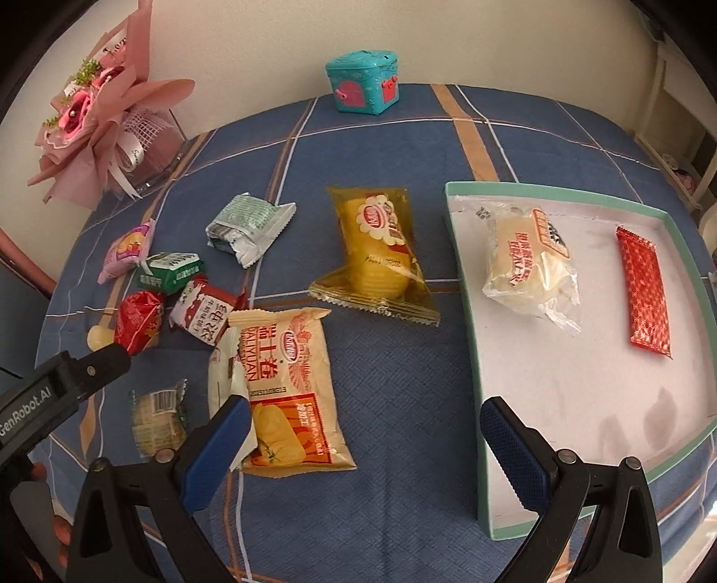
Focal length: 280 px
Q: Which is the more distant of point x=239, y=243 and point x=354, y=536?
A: Point x=239, y=243, by depth.
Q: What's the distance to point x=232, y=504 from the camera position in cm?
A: I'd estimate 13.8 cm.
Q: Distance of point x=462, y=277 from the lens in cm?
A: Point x=462, y=277 sits about 15.5 cm away.
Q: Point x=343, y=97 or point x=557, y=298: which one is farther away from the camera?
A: Probably point x=343, y=97.
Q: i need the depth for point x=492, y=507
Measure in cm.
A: About 12.0 cm from the camera.
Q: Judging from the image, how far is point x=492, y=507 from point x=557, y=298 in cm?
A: Around 12.6 cm.
